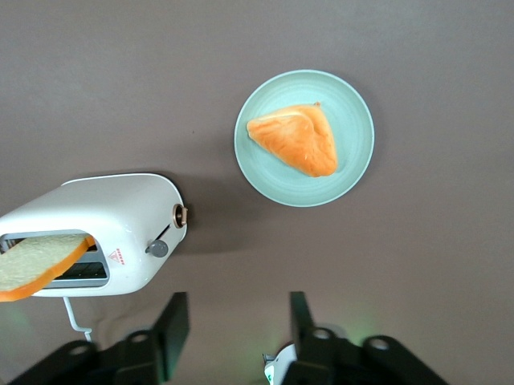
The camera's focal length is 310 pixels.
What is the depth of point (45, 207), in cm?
40.9
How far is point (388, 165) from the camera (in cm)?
46.7
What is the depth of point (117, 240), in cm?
37.7
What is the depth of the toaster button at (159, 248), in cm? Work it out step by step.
Physical size ≈ 2.4 cm
Opposite edges: (149, 244), (167, 252)
Size in the image = √((167 − 149)² + (252 − 244)²) = 20 px
Distance = focal length × physical size ÷ size in the image = 310 × 2.4 ÷ 20 = 37.2 cm
